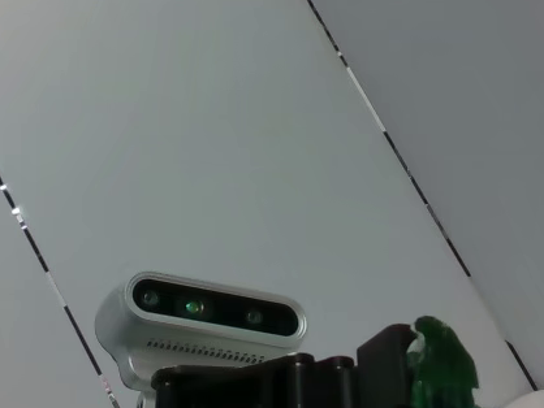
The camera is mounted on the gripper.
(1) depth from camera for the surface at (x=24, y=9)
Round it.
Solution: 84 cm
(2) Could you tell me how far apart the surface at (x=270, y=64) and the surface at (x=24, y=9) really are? Round it.
Solution: 28 cm
(3) Find the real distance, not the image one, between the surface at (x=275, y=170) and the surface at (x=492, y=251). Round it.
Solution: 24 cm
(4) How far off is the surface at (x=405, y=78) from whoever took this picture? Round it.
Solution: 82 cm
(5) Would the surface at (x=437, y=255) be more than 71 cm from the camera in this shot?
Solution: yep
